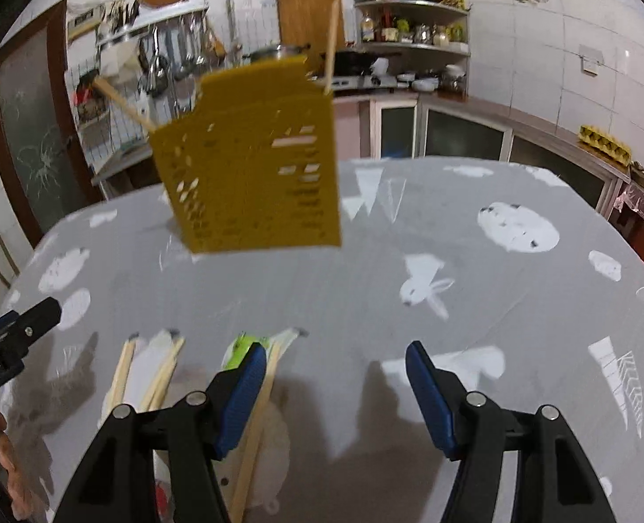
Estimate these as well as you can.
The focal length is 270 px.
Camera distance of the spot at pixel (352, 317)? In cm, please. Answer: 18 cm
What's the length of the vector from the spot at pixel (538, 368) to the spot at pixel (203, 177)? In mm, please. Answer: 286 mm
